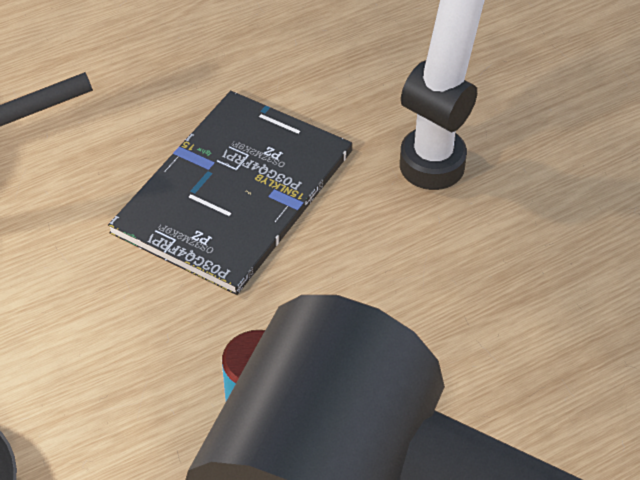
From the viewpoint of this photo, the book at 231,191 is 150 cm away.
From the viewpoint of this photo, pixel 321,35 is 169 cm away.
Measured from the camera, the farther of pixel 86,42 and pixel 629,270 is pixel 86,42.
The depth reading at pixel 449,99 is 142 cm.
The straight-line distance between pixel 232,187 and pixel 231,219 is 5 cm.
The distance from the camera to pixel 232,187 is 150 cm.
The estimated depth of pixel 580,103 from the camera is 161 cm.
